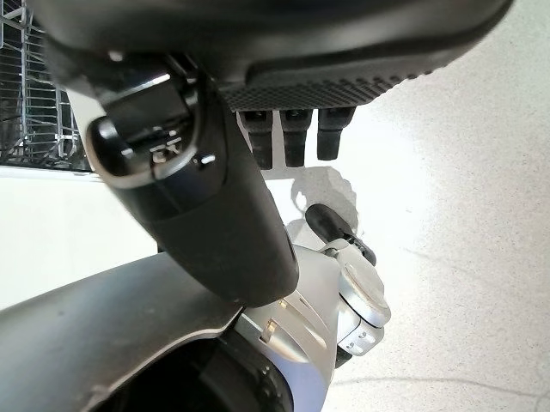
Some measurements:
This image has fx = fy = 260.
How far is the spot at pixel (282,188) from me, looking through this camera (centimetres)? Approximately 68 centimetres.
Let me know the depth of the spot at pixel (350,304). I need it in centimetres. About 27 centimetres.
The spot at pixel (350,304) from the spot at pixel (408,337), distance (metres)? They're about 0.46 metres apart.
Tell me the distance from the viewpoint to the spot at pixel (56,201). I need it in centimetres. It's about 46 centimetres away.
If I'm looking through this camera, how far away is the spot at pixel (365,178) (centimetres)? 62 centimetres or so.
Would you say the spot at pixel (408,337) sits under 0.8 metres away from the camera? Yes
